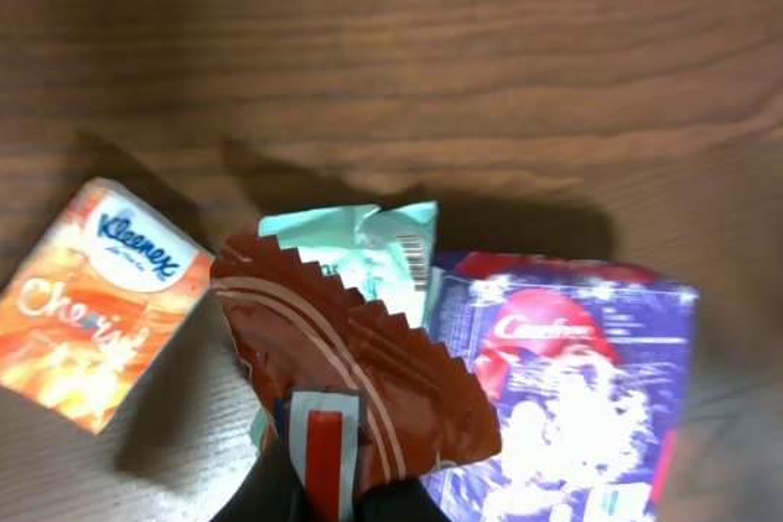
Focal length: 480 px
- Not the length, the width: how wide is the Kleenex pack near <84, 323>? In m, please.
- 0.052 meters
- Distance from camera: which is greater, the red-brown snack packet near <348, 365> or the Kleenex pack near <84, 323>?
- Looks like the Kleenex pack.
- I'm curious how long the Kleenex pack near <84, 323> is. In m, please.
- Approximately 0.075 meters.
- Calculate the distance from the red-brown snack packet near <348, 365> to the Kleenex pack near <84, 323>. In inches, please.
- Roughly 4.5 inches.
